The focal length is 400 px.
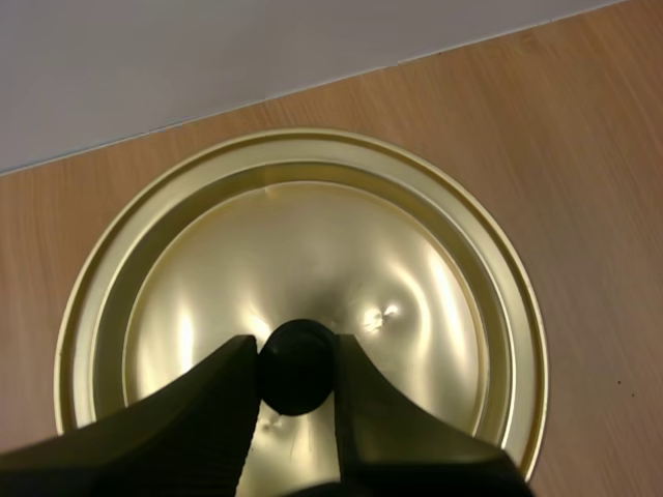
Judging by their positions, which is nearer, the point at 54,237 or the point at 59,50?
the point at 59,50

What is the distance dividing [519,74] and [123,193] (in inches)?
11.84

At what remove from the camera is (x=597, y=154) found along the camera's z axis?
281mm

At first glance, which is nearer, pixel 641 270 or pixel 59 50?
pixel 59 50

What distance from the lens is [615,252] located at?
267 millimetres

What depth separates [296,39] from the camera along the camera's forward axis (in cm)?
24.8

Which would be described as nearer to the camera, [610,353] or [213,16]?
[213,16]

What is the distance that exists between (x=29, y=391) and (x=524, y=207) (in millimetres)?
350

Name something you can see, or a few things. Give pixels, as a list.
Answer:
- golden lid (311, 259)

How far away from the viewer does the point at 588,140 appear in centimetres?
28.4

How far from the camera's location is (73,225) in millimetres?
281

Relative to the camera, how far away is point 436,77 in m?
0.297

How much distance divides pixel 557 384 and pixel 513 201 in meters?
0.122

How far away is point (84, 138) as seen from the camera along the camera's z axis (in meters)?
0.278

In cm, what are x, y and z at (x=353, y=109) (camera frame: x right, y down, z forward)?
(1.1, -10.1, 29.3)

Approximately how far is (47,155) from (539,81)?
36.0 cm

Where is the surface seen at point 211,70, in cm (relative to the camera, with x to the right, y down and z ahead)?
(-8.0, -11.1, 25.2)

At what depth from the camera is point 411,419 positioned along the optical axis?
2.66 inches
